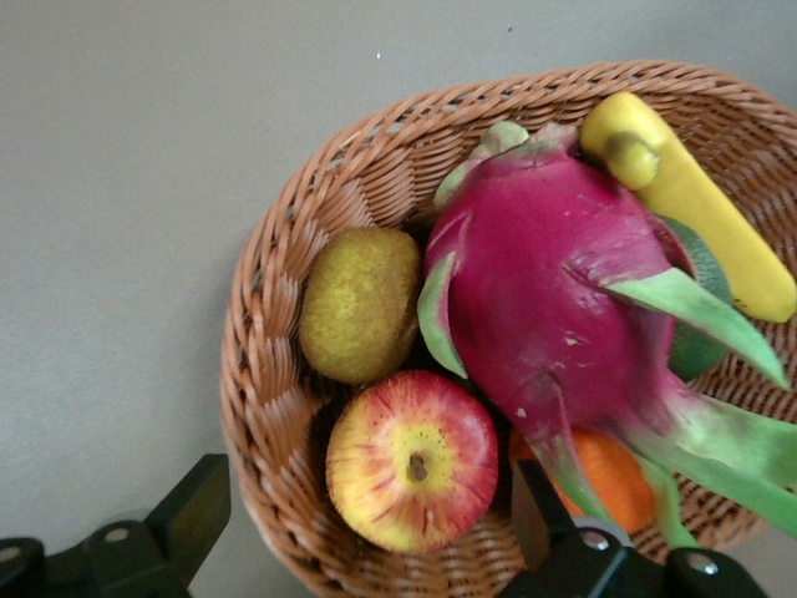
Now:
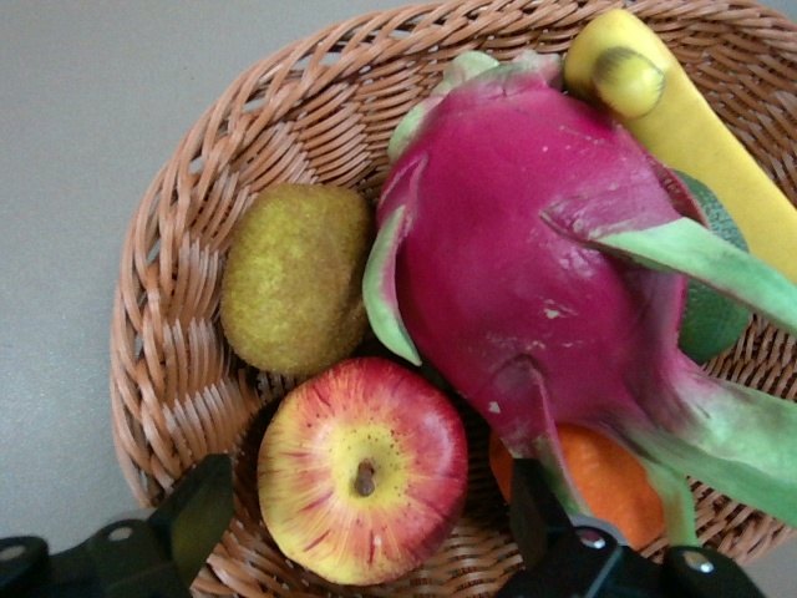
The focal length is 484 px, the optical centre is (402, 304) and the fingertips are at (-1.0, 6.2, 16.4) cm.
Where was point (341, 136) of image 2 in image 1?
[395, 186]
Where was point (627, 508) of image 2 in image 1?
[624, 499]
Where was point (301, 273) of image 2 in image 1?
[371, 302]
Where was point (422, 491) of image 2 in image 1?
[464, 477]
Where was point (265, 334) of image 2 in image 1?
[339, 350]
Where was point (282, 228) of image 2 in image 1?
[356, 267]
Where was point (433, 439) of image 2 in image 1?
[472, 436]
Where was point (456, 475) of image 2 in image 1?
[490, 465]
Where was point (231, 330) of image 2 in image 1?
[309, 346]
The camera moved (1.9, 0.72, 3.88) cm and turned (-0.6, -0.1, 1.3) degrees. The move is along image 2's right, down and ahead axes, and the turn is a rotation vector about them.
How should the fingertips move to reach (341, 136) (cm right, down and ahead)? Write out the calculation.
Same point in image 1: (395, 186)
Lens distortion: small
Without the rotation = (395, 186) rotated by (0.6, 0.1, -1.3) degrees = (393, 181)
Parallax in x = 393 - 341 = 52 px
Pixels from centre = 393 - 402 = -9 px
Depth = (focal length * move right - pixels from centre * move ahead) / parallax = (484 * 1.9 - (-9) * 3.88) / 52 = (919.6 - (-34.92)) / 52 = 954.52 / 52 = 18.4 cm
Right of the camera = (x - centre x) * depth / focal length = (341 - 402) * 18.4 / 484 = -2.3 cm
Down from the camera = (y - centre y) * depth / focal length = (136 - 304) * 18.4 / 484 = -6.4 cm
From the fingertips = (right, down, depth) - fingertips = (-2.3, -6.4, 18.4) - (-1.0, 6.2, 16.4) = (-1.3, -12.6, 2.0) cm
Would closing now pinch that exact spot? no
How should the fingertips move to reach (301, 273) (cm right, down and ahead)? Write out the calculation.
Same point in image 1: (371, 302)
Lens distortion: small
Without the rotation = (371, 302) rotated by (0.6, 0.1, -1.3) degrees = (372, 298)
Parallax in x = 372 - 301 = 71 px
Pixels from centre = 372 - 402 = -30 px
Depth = (focal length * move right - pixels from centre * move ahead) / parallax = (484 * 1.9 - (-30) * 3.88) / 71 = (919.6 - (-116.4)) / 71 = 1036 / 71 = 14.6 cm
Right of the camera = (x - centre x) * depth / focal length = (301 - 402) * 14.6 / 484 = -3.0 cm
Down from the camera = (y - centre y) * depth / focal length = (273 - 304) * 14.6 / 484 = -0.9 cm
From the fingertips = (right, down, depth) - fingertips = (-3.0, -0.9, 14.6) - (-1.0, 6.2, 16.4) = (-2.0, -7.1, -1.8) cm
Would closing now pinch that exact spot? no
